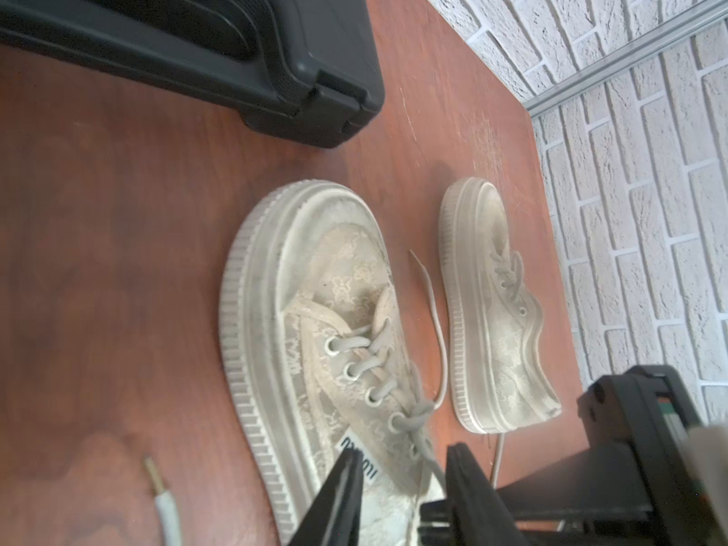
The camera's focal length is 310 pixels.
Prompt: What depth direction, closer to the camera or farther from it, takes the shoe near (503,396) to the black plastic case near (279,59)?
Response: Closer.

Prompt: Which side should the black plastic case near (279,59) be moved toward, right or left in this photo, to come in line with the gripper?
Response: Right.

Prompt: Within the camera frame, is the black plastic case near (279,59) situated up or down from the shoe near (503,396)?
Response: Up.

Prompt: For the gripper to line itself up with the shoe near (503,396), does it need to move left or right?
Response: Right.

